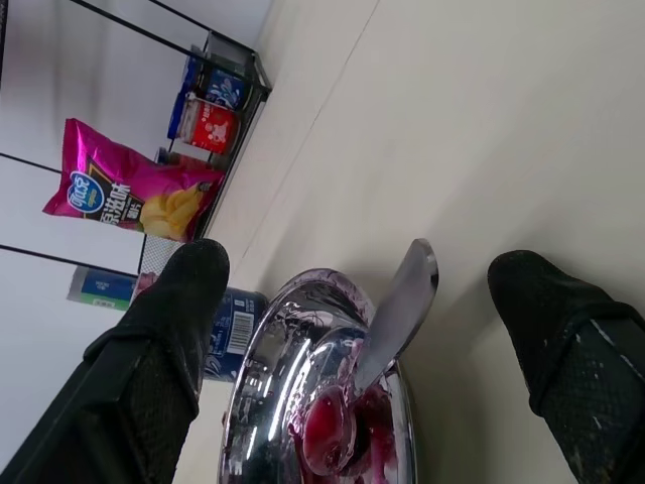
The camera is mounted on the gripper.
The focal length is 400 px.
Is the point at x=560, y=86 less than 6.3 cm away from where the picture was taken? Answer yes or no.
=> No
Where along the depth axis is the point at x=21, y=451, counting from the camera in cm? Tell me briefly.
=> Close to 5.2 cm.
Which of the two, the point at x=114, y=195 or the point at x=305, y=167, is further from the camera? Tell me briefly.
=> the point at x=114, y=195
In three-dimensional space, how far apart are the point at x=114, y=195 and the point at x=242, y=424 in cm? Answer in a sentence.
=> I get 37.6 cm.
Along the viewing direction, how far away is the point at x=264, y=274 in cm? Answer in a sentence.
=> The point at x=264, y=274 sits about 29.1 cm away.
